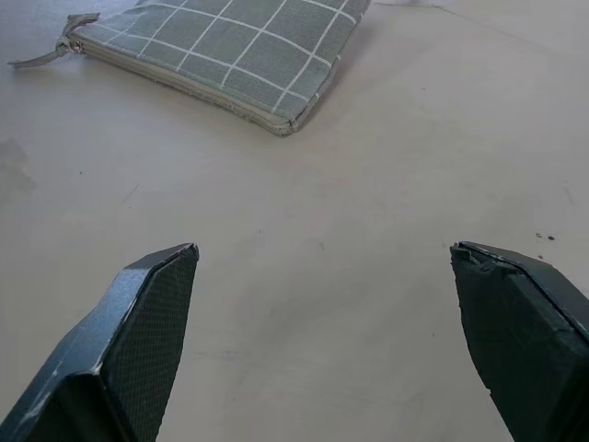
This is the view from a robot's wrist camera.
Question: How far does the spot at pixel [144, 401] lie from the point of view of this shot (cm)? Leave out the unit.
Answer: 6.5

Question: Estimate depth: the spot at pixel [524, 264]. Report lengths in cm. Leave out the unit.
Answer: 7.5

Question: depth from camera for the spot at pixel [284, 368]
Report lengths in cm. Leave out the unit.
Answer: 14.3

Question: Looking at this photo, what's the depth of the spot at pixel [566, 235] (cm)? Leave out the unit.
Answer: 17.1

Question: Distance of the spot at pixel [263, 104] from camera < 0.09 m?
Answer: No

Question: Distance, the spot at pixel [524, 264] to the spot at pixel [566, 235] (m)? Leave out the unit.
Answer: 0.127

